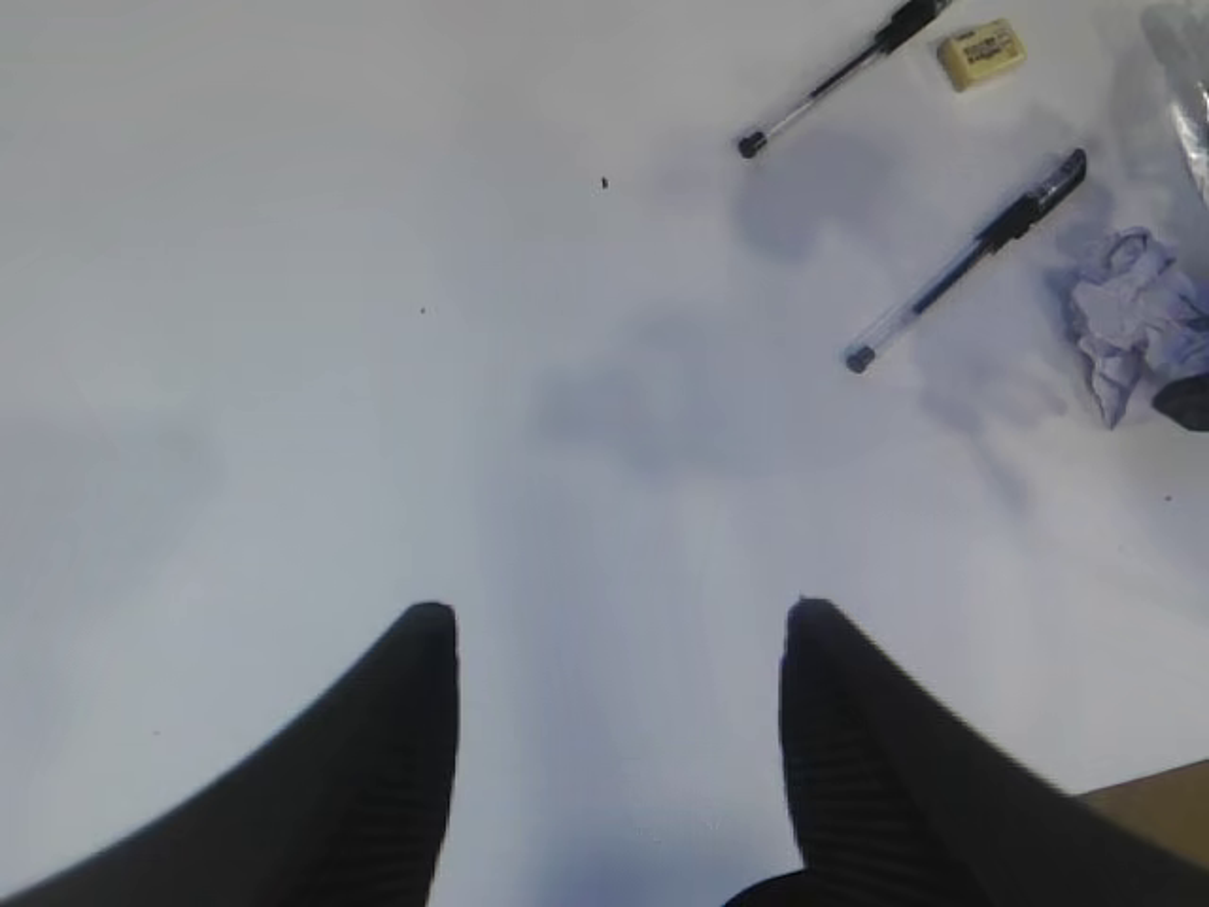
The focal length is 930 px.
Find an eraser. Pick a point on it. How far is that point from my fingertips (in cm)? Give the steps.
Where the fingertips would meet: at (623, 667), depth ≈ 12.0 cm
Eraser: at (985, 53), depth ≈ 40.6 cm
Forward = object depth - fingertip depth = 40.6 - 12.0 = 28.6 cm
Right of the fingertips ≈ 16.2 cm
Down from the fingertips ≈ -19.2 cm
Straight-line distance = sqrt(forward^2 + right^2 + down^2) = sqrt(28.6^2 + 16.2^2 + (-19.2)^2) = 38.1 cm
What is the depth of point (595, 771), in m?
0.326
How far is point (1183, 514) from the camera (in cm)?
39.6
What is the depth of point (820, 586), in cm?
35.6
